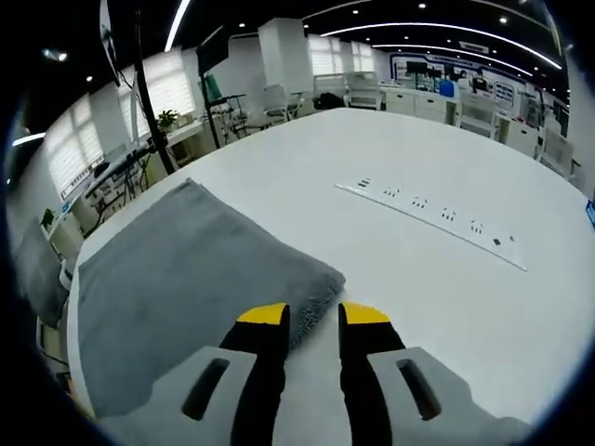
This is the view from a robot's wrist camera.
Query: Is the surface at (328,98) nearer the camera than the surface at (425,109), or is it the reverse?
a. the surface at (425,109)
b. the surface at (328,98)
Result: a.
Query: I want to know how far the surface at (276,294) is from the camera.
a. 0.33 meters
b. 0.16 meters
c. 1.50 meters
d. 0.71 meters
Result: b.
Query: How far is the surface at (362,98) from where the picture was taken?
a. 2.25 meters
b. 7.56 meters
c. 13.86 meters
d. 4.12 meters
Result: a.
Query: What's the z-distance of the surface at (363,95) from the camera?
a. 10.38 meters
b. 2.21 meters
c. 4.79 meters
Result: b.
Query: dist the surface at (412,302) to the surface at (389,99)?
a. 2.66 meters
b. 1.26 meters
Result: a.
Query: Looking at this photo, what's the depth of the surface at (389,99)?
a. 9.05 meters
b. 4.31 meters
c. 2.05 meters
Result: c.
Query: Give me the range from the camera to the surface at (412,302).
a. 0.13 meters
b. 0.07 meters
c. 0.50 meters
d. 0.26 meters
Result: a.
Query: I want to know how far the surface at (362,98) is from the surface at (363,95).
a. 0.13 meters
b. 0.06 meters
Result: b.
